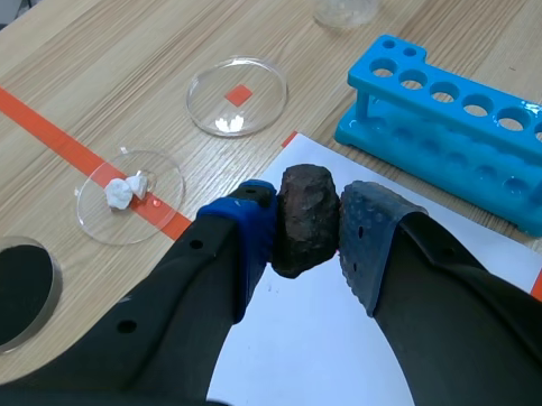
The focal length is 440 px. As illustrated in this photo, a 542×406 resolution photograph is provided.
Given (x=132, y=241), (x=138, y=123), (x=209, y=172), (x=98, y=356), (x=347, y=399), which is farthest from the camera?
(x=138, y=123)

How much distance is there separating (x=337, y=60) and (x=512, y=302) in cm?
36.7

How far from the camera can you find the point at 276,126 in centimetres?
38.0

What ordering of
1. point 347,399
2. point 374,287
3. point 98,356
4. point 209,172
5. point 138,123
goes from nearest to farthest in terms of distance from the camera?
point 98,356
point 374,287
point 347,399
point 209,172
point 138,123

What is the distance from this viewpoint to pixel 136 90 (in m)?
0.422

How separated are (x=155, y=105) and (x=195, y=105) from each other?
4.0 centimetres

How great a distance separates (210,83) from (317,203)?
1.067ft

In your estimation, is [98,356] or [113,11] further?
[113,11]

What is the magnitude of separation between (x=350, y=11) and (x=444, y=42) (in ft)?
0.302

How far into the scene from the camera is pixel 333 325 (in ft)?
0.948

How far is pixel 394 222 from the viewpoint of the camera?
3.92 inches

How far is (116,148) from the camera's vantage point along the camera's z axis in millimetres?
387

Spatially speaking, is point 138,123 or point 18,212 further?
point 138,123

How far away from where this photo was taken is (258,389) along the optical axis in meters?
0.274

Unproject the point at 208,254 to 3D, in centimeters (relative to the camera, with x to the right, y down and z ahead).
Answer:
(-1.3, 1.1, 9.2)

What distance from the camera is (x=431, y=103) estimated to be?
0.918 ft

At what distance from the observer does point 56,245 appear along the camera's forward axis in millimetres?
343

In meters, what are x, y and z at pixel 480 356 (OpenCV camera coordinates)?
(0.038, 0.028, 0.080)

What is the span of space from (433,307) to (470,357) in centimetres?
1.3

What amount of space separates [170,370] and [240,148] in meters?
0.305

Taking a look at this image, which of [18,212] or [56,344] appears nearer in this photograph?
[56,344]

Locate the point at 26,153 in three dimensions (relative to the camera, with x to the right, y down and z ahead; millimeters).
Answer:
(-225, -46, 397)

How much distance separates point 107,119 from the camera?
406 millimetres
